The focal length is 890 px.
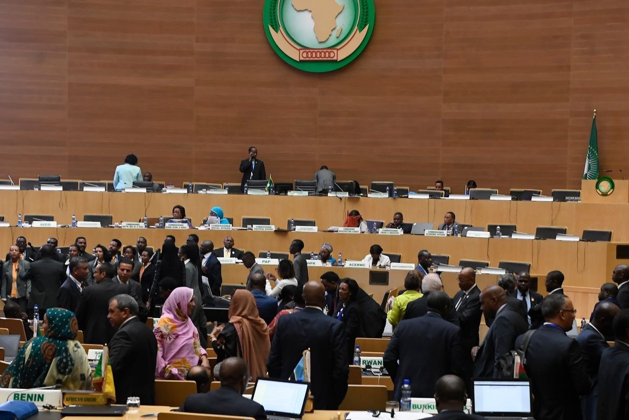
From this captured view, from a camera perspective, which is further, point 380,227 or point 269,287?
point 380,227

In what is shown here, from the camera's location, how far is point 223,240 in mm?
12990

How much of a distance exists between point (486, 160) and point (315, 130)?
134 inches

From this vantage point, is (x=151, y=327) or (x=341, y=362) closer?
(x=341, y=362)

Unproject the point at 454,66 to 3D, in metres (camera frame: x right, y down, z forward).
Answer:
(2.67, -2.74, 16.87)

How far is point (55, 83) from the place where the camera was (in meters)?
17.4

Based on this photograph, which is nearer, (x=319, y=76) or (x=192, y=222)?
(x=192, y=222)

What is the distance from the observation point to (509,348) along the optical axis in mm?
5701

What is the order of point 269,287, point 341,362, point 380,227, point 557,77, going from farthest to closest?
point 557,77 → point 380,227 → point 269,287 → point 341,362

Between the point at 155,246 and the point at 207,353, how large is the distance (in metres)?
5.89

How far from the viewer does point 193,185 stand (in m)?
14.9

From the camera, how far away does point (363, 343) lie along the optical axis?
7.25 metres

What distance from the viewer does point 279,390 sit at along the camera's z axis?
5.00 metres

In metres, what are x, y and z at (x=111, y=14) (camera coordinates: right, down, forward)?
(-3.97, -3.83, 17.37)

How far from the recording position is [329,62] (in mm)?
17283

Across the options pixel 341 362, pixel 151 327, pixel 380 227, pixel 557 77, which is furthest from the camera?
pixel 557 77

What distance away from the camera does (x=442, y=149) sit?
17037 mm

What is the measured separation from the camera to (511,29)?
16.5 m

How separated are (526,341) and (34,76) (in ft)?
46.5

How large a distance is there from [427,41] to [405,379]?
12.3 metres

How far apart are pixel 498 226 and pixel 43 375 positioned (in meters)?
8.85

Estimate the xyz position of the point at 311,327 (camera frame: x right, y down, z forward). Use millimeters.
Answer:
(-20, 743, 5589)

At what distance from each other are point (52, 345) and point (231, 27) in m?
13.1
